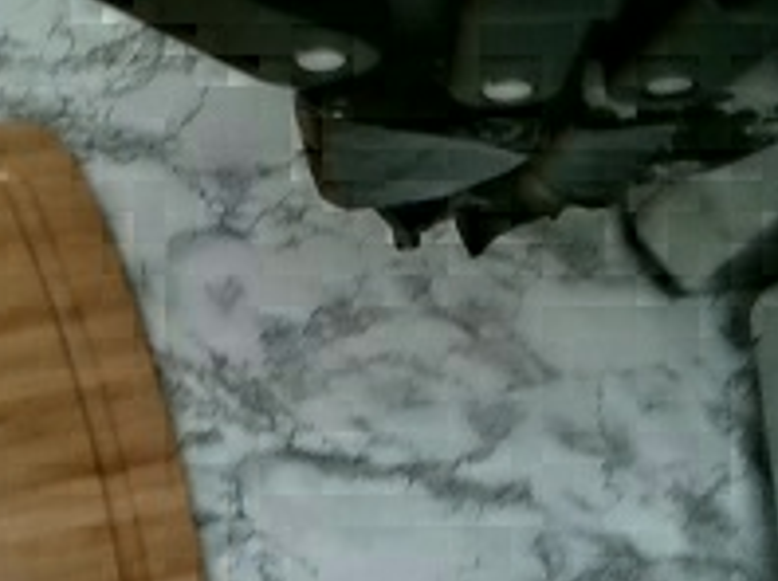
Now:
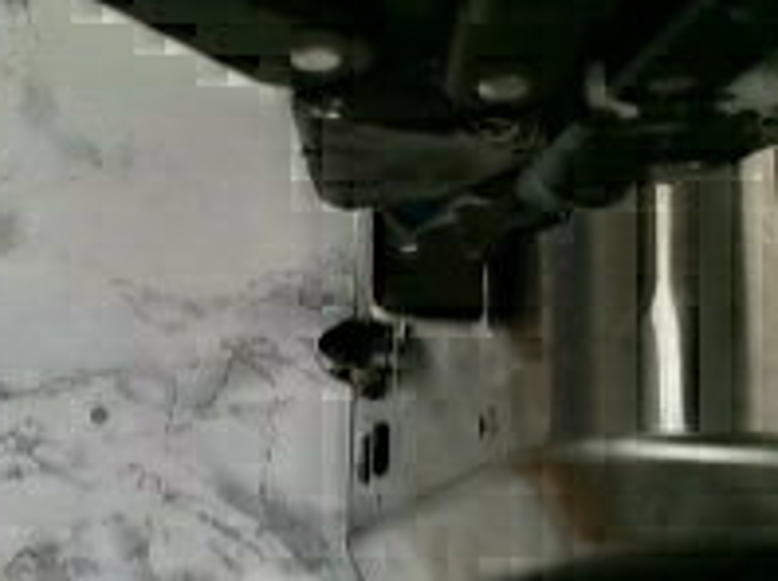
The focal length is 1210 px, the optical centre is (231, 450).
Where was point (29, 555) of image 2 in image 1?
[323, 313]
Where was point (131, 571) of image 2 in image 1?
[420, 309]
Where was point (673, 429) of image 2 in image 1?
out of view
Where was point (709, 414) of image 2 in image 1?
out of view
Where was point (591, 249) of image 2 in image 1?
out of view
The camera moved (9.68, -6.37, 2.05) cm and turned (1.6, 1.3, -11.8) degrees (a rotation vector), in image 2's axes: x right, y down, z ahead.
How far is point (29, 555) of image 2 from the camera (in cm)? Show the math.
In image 1: (323, 313)
Lens distortion: small
Without the rotation = (323, 313) rotated by (-1.6, -1.3, 11.8) degrees = (318, 366)
Shift in x = 318 - 29 = 289 px
Pixels from centre = 318 - 231 = 87 px
Depth = (focal length × move right - pixels from centre × move ahead) / shift = (1210 × 9.68 - 87 × 2.05) / 289 = (11712.8 - 178.35) / 289 = 11534.45 / 289 = 39.9 cm
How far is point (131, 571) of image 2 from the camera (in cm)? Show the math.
In image 1: (420, 309)
Lens distortion: small
Without the rotation = (420, 309) rotated by (-1.6, -1.3, 11.8) degrees = (413, 382)
Shift in x = 413 - 131 = 282 px
Pixels from centre = 413 - 231 = 182 px
Depth = (focal length × move right - pixels from centre × move ahead) / shift = (1210 × 9.68 - 182 × 2.05) / 282 = (11712.8 - 373.1) / 282 = 11339.7 / 282 = 40.2 cm
